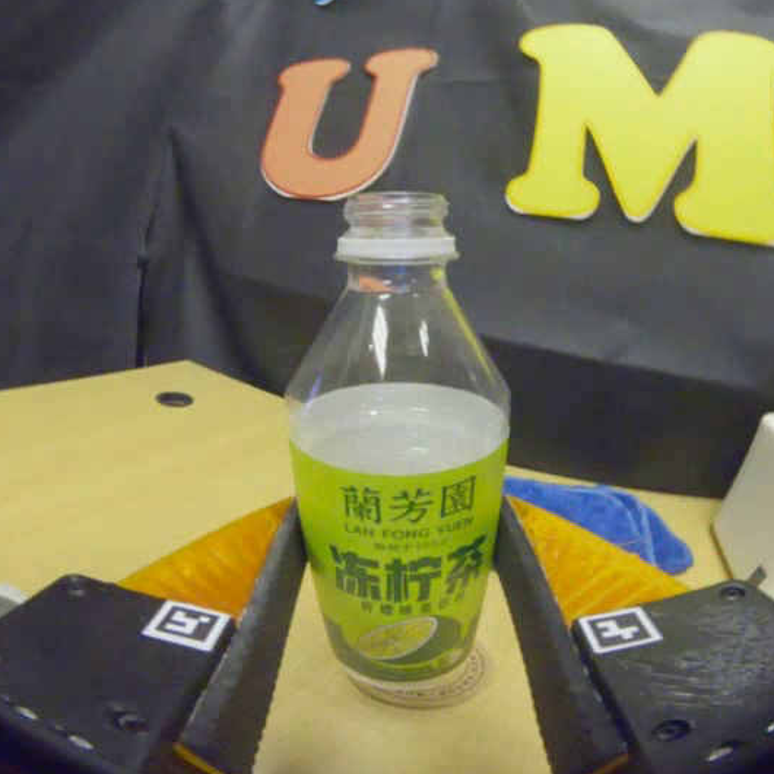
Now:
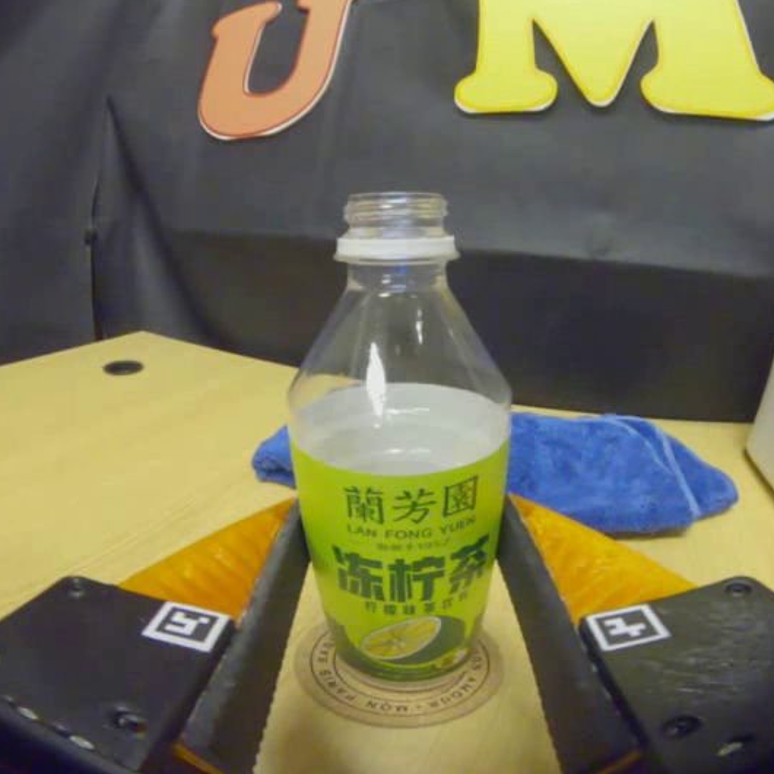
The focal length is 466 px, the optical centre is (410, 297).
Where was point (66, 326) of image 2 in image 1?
[111, 344]
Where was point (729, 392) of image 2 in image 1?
[703, 482]
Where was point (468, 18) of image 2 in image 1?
[526, 114]
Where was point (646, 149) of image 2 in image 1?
[669, 265]
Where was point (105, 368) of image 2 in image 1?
[157, 398]
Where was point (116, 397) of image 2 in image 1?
[164, 429]
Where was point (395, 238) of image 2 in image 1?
moved
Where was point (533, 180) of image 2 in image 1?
[565, 283]
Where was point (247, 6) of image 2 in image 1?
[315, 59]
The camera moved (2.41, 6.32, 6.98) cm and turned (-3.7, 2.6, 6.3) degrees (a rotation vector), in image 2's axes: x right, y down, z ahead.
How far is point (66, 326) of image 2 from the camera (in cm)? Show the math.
In image 1: (111, 344)
Lens distortion: too large to triangulate
Depth by eye ≈ 79.7 cm
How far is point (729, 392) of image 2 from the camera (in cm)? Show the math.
In image 1: (703, 482)
Lens distortion: too large to triangulate
Depth by eye ≈ 38.8 cm
